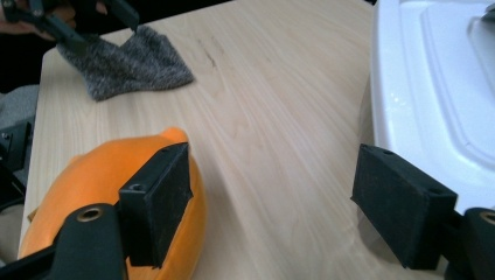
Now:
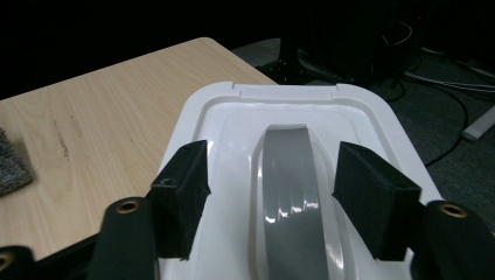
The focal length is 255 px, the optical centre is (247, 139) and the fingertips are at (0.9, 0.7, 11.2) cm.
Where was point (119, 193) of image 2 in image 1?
[266, 97]
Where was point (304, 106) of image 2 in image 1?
out of view
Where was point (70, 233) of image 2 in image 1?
[231, 121]
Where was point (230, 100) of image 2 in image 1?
[419, 0]
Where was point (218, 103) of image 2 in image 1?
[407, 1]
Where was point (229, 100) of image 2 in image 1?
[417, 0]
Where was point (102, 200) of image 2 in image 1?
[251, 100]
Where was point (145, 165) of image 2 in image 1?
[284, 79]
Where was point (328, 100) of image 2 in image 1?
out of view
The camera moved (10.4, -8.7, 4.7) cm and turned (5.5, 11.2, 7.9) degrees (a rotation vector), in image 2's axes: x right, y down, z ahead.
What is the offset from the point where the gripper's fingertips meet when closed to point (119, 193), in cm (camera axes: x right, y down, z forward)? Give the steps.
In image 1: (266, 97)
Lens distortion: small
With the camera's turn undone = (266, 97) rotated by (-5.5, -11.2, -7.9) degrees = (212, 123)
Shift in x = 212 - 119 = 93 px
Pixels from centre = 212 - 247 = -35 px
Depth = (focal length * move right - pixels from centre * move ahead) / shift = (255 * 10.4 - (-35) * 4.7) / 93 = (2652 - (-164.5)) / 93 = 2816.5 / 93 = 30.3 cm
Right of the camera = (x - centre x) * depth / focal length = (119 - 247) * 30.3 / 255 = -15.2 cm
Down from the camera = (y - centre y) * depth / focal length = (193 - 139) * 30.3 / 255 = 6.4 cm
From the fingertips = (right, down, depth) - fingertips = (-15.2, 6.4, 30.3) - (0.9, 0.7, 11.2) = (-16.1, 5.7, 19.1) cm
Between the fingers? no
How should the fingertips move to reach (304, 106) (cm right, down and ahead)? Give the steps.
In image 1: out of view, so can't triangulate
Depth by eye ≈ 22.3 cm
Right of the camera = (x - centre x) * depth / focal length = (304 - 247) * 22.3 / 255 = 5.0 cm
Down from the camera = (y - centre y) * depth / focal length = (106 - 139) * 22.3 / 255 = -2.9 cm
From the fingertips = (right, down, depth) - fingertips = (5.0, -2.9, 22.3) - (0.9, 0.7, 11.2) = (4.1, -3.6, 11.1) cm
Between the fingers? no
